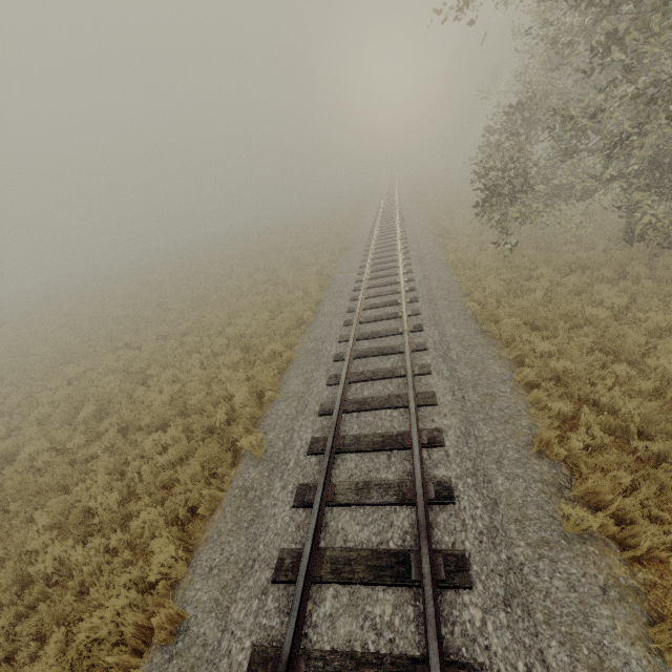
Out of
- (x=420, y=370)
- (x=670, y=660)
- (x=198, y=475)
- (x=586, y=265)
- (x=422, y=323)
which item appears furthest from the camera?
(x=586, y=265)

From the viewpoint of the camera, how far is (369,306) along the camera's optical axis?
39.1 feet

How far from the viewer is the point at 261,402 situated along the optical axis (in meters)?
9.29

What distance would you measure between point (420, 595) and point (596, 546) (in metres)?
2.29

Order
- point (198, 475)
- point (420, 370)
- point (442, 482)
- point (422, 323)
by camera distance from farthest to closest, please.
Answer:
point (422, 323) > point (420, 370) > point (198, 475) > point (442, 482)

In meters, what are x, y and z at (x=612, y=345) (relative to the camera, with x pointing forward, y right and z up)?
(7.55, 6.22, -0.22)

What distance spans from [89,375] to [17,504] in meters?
6.82

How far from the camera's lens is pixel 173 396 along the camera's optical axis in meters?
10.5

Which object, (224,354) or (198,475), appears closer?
(198,475)

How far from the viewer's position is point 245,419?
26.7 feet

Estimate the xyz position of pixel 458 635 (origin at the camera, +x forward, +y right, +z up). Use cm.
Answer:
(353, 128, -315)

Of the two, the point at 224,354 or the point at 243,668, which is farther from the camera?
the point at 224,354

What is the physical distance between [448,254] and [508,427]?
12.4 m

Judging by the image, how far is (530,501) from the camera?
4738 mm

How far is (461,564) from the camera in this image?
4.06 m

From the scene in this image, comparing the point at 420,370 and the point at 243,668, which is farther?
the point at 420,370

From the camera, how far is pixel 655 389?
6645 millimetres

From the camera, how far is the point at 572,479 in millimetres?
4895

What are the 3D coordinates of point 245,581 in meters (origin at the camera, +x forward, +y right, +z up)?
(4.64, -1.25, -3.39)
